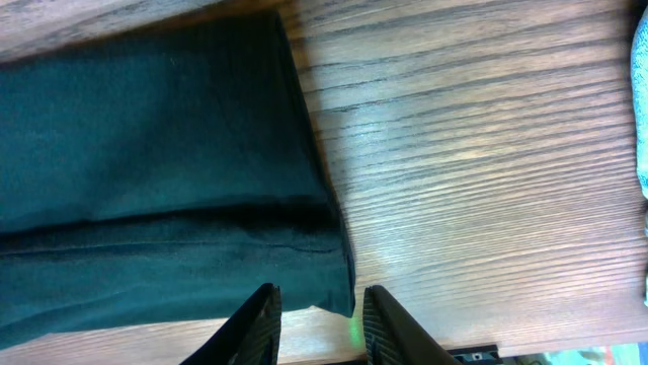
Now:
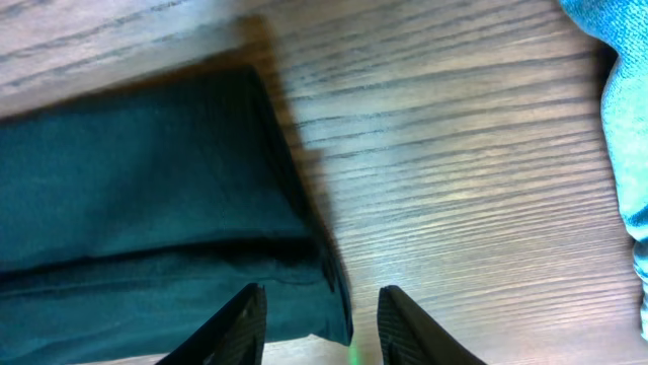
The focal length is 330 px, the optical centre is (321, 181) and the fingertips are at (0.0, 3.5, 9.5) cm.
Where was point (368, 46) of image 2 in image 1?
out of view
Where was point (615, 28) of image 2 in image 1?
out of view
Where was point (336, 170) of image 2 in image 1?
[336, 126]
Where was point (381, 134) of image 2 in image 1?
[384, 83]
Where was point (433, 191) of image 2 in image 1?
[439, 149]
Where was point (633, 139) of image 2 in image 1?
out of view
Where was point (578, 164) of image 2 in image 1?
[598, 119]
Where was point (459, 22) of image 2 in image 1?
out of view
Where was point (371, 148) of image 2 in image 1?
[373, 100]
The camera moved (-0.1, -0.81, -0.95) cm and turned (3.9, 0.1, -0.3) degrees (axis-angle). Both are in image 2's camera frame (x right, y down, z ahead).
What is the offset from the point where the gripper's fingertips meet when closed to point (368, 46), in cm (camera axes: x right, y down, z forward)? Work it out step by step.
Match in image 1: out of view, so can't triangulate
Depth ≈ 10.3 cm
Right of the camera = (x − centre x) × depth / focal length = (368 − 321) × 10.3 / 330 = 1.5 cm
Down from the camera = (y − centre y) × depth / focal length = (46 − 181) × 10.3 / 330 = -4.2 cm
Offset = (right, down, depth) − fingertips = (1.5, -4.2, 10.3) − (0.0, 3.5, 9.5) = (1.5, -7.7, 0.8) cm
If I closed now, would that point be between the fingertips? no
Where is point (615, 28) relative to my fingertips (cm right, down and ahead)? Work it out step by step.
Match in image 1: out of view, so can't triangulate
Depth ≈ 8.6 cm
Right of the camera = (x − centre x) × depth / focal length = (615 − 321) × 8.6 / 330 = 7.7 cm
Down from the camera = (y − centre y) × depth / focal length = (28 − 181) × 8.6 / 330 = -4.0 cm
Offset = (right, down, depth) − fingertips = (7.7, -4.0, 8.6) − (0.0, 3.5, 9.5) = (7.7, -7.5, -0.9) cm
If I closed now, would that point be between the fingertips? no
